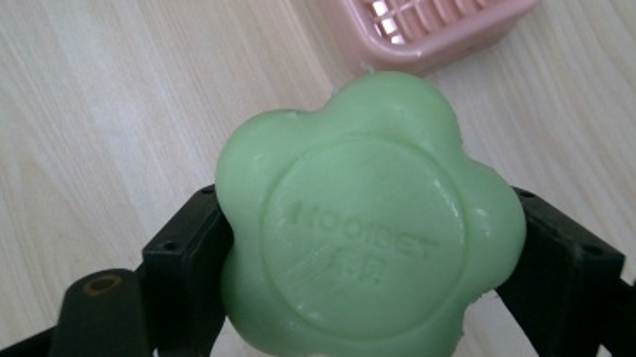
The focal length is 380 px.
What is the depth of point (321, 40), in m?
0.177
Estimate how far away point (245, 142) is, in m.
0.072
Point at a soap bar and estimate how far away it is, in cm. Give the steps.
Pixel: (378, 222)
Opposite edges: (235, 236), (524, 221)
Span in the image = √((524 − 235)² + (236 − 221)²) = 289 px
Actual span ≈ 5.6 cm
Distance = focal length × actual span / span in the image = 380 × 5.6 / 289 = 7.4 cm
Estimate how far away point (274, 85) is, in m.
0.177
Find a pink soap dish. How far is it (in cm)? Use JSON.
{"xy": [411, 16], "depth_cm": 15.9}
